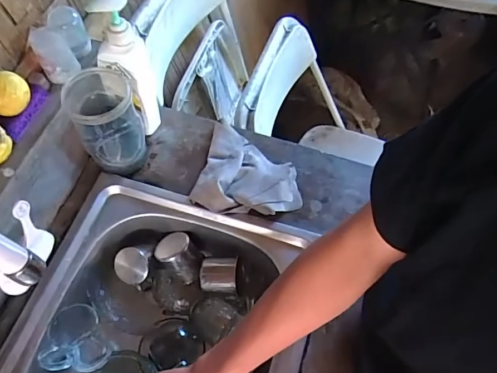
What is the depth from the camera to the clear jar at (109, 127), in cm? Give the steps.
Edge pixels: (81, 70), (136, 171)
Real size across the view ≈ 18.4 cm
Size in pixels = sqrt((136 - 81)^2 + (171 - 70)^2) = 115 px
Focal length ≈ 400 px
Depth = focal length * real size / size in pixels = 400 * 18.4 / 115 = 64.0 cm
